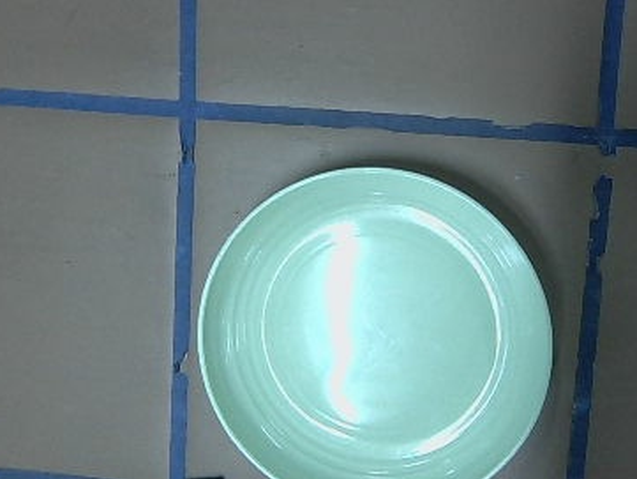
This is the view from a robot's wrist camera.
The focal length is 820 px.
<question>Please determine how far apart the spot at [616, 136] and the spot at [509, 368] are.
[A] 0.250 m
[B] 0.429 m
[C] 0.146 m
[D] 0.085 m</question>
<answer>[C]</answer>
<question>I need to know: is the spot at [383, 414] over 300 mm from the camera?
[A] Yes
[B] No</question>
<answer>[A]</answer>
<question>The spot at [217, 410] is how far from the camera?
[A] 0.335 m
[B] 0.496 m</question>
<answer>[B]</answer>
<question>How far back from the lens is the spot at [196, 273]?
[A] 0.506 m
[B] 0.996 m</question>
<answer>[A]</answer>
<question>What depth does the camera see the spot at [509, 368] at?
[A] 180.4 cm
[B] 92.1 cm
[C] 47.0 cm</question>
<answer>[C]</answer>
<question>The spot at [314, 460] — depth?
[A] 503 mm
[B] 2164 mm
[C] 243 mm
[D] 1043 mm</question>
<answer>[A]</answer>
